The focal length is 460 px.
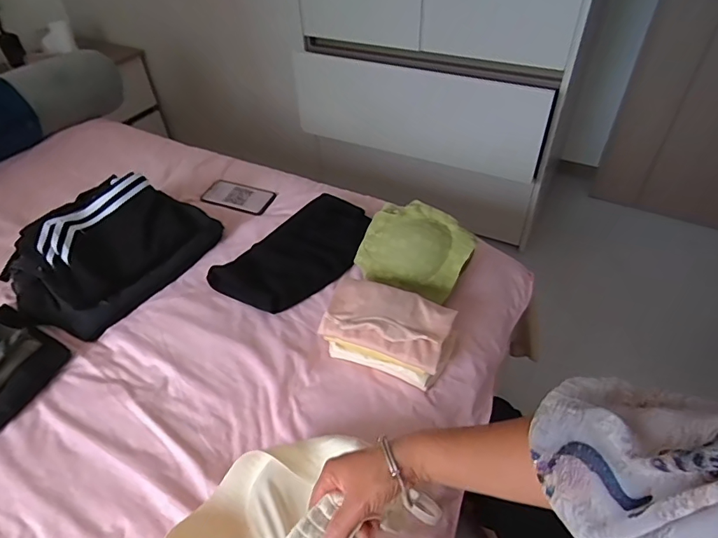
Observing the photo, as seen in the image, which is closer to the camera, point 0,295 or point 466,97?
point 0,295

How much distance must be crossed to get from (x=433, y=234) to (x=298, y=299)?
0.855 ft

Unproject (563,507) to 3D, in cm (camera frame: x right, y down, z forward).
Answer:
(16.9, 19.8, 38.2)

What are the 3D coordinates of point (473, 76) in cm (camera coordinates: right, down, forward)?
(31.8, -53.2, 127.5)

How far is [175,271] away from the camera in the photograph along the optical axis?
0.853 metres

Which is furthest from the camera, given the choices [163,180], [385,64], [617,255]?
[617,255]

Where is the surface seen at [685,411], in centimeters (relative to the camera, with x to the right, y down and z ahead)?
(26.8, 11.7, 37.8)

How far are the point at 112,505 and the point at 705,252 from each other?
185.1cm

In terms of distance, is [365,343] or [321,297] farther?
[321,297]

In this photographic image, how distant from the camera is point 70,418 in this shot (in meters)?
0.657

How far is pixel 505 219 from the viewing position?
149.2cm

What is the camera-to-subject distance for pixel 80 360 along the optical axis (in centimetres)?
73.8

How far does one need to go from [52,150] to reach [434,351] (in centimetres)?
117.1

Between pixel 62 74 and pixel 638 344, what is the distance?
1.959m

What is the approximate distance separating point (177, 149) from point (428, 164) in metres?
0.740

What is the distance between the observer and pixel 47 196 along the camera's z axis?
1112 millimetres

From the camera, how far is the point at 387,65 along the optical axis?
1.381 m

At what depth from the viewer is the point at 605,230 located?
5.759ft

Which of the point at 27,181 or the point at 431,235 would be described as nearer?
the point at 431,235

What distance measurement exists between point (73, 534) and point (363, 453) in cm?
38.0

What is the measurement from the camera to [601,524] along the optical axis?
351 mm

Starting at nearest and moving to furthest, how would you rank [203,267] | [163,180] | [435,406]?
[435,406]
[203,267]
[163,180]

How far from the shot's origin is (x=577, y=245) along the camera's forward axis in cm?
157.5
